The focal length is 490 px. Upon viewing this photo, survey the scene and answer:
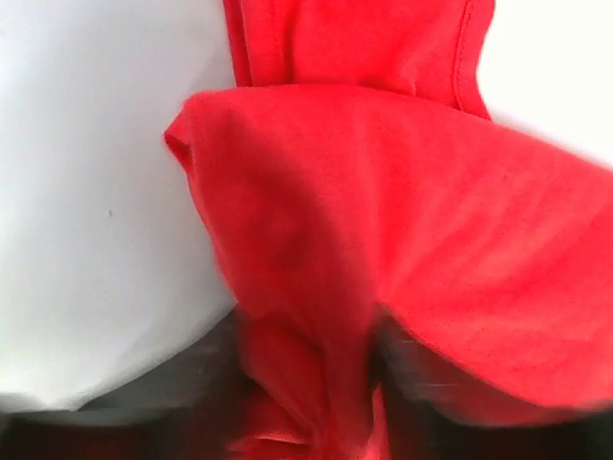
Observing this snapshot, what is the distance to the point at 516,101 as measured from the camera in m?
0.164

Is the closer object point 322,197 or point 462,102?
point 322,197

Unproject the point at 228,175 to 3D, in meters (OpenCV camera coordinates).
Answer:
(-0.021, -0.014, 0.131)

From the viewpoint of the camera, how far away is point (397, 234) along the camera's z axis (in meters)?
0.149

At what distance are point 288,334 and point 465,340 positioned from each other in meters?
0.072

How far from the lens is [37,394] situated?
13.3 cm

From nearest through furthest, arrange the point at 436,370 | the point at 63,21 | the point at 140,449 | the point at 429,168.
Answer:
the point at 140,449 < the point at 436,370 < the point at 63,21 < the point at 429,168

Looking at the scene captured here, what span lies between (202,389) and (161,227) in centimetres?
6.5

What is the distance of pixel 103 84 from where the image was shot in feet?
0.408

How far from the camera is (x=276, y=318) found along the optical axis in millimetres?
139

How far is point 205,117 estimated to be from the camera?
128mm

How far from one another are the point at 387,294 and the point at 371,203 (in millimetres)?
31

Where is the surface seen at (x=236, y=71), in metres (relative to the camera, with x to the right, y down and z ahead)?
(-0.019, -0.043, 0.136)

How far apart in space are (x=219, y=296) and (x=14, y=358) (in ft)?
0.188

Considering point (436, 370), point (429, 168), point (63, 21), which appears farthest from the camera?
point (429, 168)

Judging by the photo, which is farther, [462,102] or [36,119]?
[462,102]

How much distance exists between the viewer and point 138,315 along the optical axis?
0.138 meters

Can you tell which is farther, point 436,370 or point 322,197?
point 322,197

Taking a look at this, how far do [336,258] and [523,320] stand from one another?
0.292 ft

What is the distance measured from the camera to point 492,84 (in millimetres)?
160

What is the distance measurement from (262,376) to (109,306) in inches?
1.86

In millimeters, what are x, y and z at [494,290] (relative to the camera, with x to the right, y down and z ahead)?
(66, 21, 168)

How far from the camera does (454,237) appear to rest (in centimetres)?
15.7
